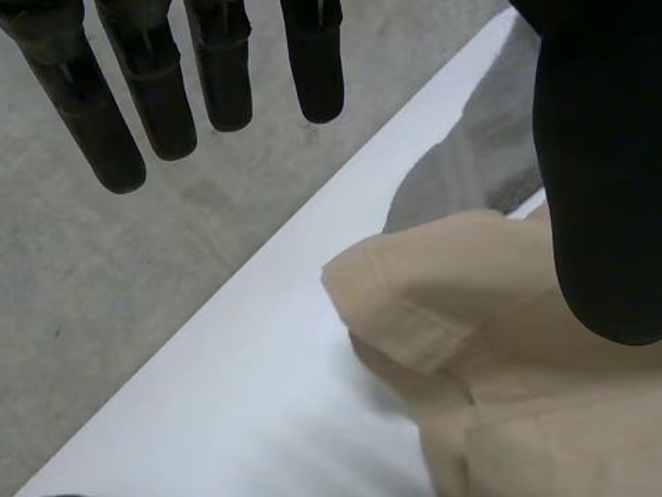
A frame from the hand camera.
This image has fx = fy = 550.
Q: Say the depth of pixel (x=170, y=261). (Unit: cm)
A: 67.9 cm.
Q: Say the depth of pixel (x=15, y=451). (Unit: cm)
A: 59.1 cm.
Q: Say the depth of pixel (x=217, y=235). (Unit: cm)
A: 71.0 cm.
